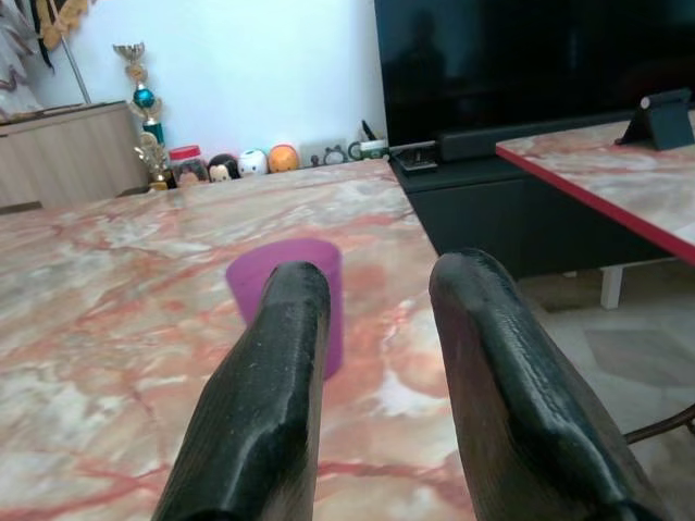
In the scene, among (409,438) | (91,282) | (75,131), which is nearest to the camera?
(409,438)

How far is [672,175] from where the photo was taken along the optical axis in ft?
1.810

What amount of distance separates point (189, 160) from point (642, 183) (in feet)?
4.137

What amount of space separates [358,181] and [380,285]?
0.389 meters

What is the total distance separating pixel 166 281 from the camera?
489 millimetres

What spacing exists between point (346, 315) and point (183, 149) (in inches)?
48.39

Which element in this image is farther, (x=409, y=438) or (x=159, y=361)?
(x=159, y=361)

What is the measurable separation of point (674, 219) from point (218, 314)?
1.484ft

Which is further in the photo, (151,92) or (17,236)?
(151,92)

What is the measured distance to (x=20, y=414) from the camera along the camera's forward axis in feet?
1.015

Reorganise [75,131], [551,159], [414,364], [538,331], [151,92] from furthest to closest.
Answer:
[151,92], [75,131], [551,159], [414,364], [538,331]

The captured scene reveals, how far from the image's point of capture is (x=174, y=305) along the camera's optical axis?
1.420 feet

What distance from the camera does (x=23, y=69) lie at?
4.633ft

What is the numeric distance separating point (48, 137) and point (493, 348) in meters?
1.291

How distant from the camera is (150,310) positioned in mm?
430

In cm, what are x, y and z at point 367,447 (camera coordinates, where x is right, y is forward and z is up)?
(1.1, 24.5, -10.3)

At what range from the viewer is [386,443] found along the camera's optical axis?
0.803 feet

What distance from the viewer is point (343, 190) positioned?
0.720 meters

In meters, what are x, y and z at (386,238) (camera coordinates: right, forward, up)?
(0.044, 0.508, 0.024)

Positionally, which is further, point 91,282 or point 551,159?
point 551,159

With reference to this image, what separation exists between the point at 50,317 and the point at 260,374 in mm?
483

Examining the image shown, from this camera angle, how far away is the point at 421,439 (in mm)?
242

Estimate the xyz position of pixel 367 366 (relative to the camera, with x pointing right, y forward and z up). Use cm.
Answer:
(1.3, 30.8, -7.3)
